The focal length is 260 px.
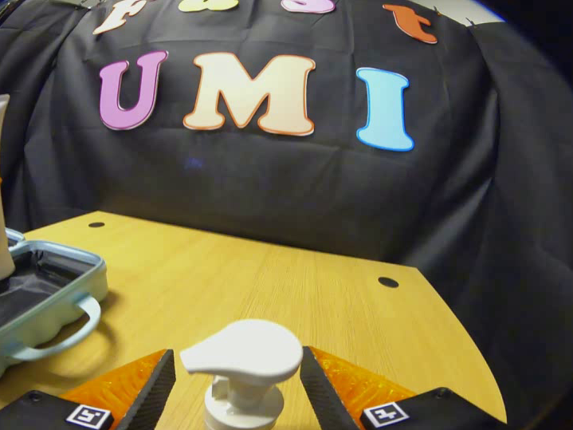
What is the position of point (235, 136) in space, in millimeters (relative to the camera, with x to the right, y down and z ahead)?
(-141, -264, 718)

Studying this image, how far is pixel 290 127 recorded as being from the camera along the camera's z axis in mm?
709

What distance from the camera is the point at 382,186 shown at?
0.729 m

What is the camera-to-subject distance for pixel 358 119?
2.305 feet

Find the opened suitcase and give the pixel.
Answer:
(4, 306)

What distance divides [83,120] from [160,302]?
890 mm

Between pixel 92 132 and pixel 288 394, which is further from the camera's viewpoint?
pixel 92 132

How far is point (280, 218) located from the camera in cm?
76.5

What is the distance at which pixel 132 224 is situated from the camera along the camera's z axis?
0.735 metres

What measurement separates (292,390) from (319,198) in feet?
1.926

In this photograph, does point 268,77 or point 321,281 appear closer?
point 321,281

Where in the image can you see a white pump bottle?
(240, 390)

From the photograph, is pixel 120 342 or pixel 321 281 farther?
pixel 321 281

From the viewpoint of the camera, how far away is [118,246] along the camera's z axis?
55.7 centimetres

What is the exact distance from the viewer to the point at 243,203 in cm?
76.1

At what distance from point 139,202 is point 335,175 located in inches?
25.49

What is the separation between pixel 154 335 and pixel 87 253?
0.692 ft

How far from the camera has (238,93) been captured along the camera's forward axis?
68.9cm

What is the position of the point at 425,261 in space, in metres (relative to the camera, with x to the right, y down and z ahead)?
(0.471, 0.157, 0.758)
